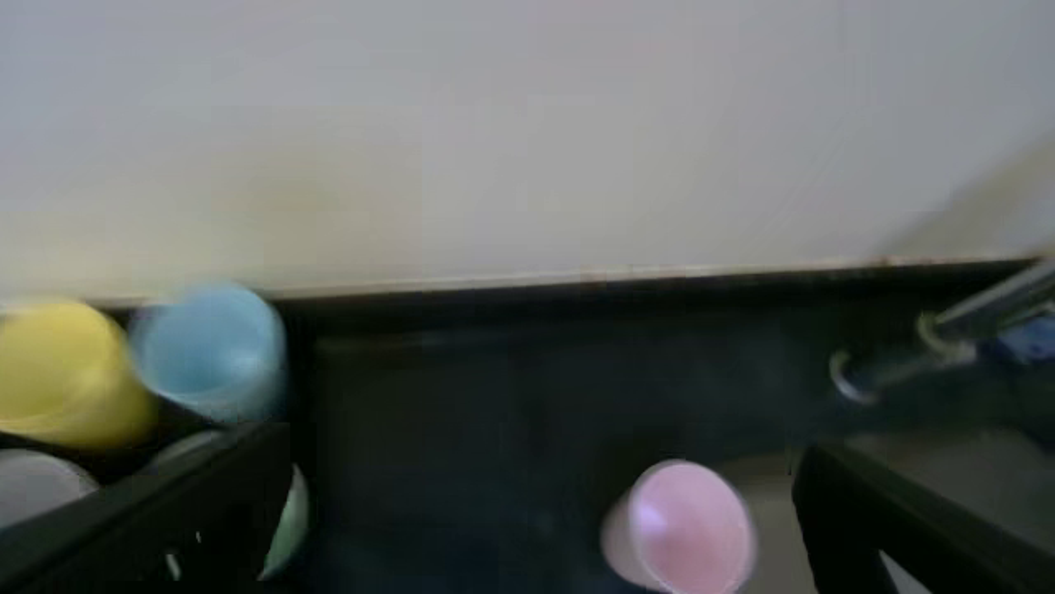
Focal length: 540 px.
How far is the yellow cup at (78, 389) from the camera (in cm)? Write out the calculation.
Physical size ≈ 8.2 cm
Edge pixels: (78, 302), (78, 447)
Apparent size = 447 - 302 = 145 px
Distance from the camera = focal length × physical size / apparent size = 540 × 8.2 / 145 = 30.5 cm
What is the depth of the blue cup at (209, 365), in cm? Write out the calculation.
Physical size ≈ 8.2 cm
Edge pixels: (201, 287), (215, 420)
Apparent size = √((215 - 201)² + (420 - 287)²) = 134 px
Distance from the camera = focal length × physical size / apparent size = 540 × 8.2 / 134 = 33.0 cm
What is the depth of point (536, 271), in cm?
39.7
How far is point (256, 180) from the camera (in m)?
0.273
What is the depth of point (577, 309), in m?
0.451
